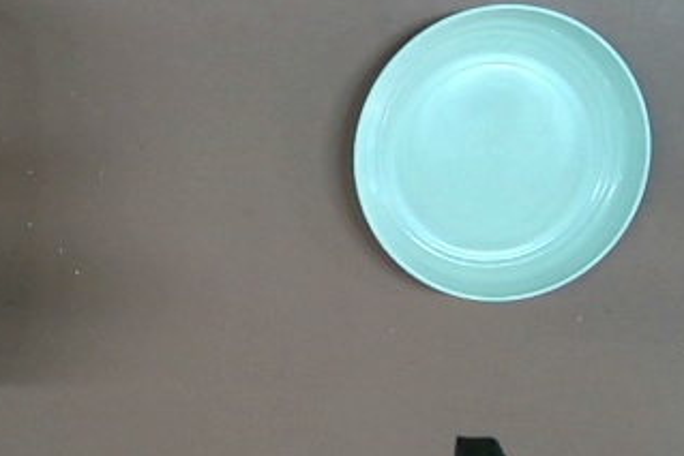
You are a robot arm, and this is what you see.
Is the width of the pale mint-green plate at pixel (504, 125) shorter than 3.3 in?
A) Yes B) No
B
camera fixed. does the pale mint-green plate at pixel (504, 125) move left or right to get centred horizontally?
A) right B) left
B
